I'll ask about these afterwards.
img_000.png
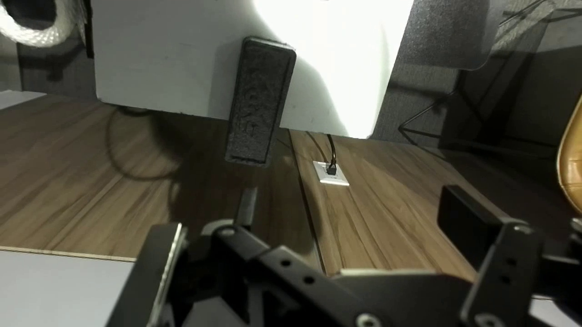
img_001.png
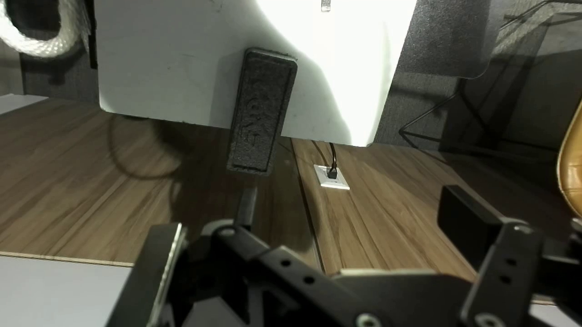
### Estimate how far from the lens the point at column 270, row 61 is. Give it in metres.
around 0.317 metres

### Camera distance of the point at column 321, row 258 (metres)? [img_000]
around 0.626 metres

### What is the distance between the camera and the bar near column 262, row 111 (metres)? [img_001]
around 0.341 metres

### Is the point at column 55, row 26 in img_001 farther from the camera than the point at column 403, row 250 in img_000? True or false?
false

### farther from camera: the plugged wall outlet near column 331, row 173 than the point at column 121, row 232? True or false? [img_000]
true

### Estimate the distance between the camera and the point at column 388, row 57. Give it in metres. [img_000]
around 0.341 metres

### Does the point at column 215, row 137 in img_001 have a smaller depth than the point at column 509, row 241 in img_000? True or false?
false

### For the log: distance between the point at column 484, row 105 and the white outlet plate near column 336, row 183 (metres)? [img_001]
around 0.913 metres

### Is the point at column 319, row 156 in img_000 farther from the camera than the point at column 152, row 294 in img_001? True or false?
true

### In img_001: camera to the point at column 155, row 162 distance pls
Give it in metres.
around 0.903 metres

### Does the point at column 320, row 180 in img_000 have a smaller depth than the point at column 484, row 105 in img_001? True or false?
true

